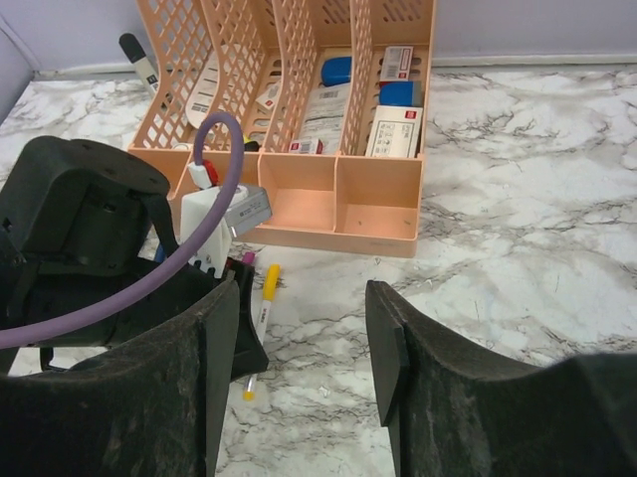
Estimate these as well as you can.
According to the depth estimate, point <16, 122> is 0.64 m from the camera.
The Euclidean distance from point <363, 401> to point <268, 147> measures 0.27 m.
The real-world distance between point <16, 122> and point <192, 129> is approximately 0.34 m.
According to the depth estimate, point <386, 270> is 0.42 m from the camera.
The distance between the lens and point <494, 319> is 0.37 m.
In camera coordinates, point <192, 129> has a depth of 0.54 m.
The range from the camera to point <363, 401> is 0.36 m.
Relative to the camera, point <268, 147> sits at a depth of 0.42 m.
